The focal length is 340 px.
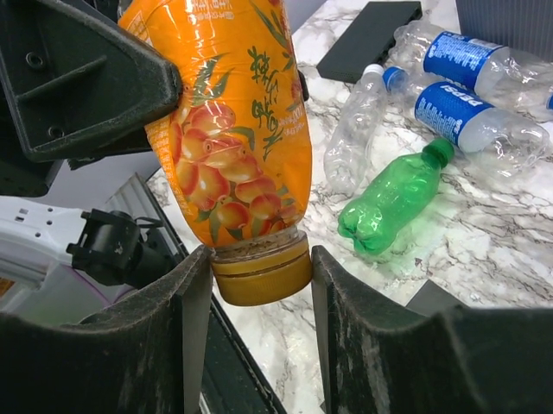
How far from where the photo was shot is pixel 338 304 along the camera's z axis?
0.288 feet

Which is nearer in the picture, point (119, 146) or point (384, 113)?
point (119, 146)

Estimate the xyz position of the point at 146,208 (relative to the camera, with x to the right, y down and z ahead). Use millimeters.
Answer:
(-254, -2, 646)

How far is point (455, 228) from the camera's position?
355 mm

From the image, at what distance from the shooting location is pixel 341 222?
353 millimetres

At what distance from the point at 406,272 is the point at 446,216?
3.02 inches

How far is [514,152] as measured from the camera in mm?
339

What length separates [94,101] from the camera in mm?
121

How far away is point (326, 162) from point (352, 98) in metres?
0.12

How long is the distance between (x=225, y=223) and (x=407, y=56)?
0.45 meters

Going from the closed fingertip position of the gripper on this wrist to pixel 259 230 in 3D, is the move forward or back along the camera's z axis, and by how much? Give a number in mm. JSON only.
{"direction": "back", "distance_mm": 33}

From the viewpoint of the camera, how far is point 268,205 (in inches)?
4.54

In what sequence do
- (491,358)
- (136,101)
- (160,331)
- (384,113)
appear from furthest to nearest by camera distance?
(384,113) > (136,101) > (160,331) > (491,358)

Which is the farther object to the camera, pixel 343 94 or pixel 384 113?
pixel 343 94

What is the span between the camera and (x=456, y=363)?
35 mm

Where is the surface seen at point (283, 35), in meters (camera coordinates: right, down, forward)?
(0.002, -0.060, 0.115)

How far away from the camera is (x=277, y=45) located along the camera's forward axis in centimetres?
11.2

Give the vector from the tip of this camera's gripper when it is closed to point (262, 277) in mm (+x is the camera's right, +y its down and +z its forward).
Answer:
(0, 5, -29)

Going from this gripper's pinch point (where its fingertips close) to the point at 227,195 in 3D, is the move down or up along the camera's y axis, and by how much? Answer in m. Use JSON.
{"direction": "up", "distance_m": 0.024}

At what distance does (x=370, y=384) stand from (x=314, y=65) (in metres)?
0.63

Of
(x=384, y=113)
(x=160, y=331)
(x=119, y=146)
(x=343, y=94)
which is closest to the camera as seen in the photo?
(x=160, y=331)

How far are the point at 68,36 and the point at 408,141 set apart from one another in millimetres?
400

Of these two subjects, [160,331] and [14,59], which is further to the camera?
[14,59]

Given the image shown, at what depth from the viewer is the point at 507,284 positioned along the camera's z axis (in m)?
0.31

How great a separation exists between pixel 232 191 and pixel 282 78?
0.04 meters

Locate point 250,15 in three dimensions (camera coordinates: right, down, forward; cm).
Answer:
(-0.9, -6.0, 10.4)

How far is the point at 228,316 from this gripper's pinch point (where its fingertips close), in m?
0.32
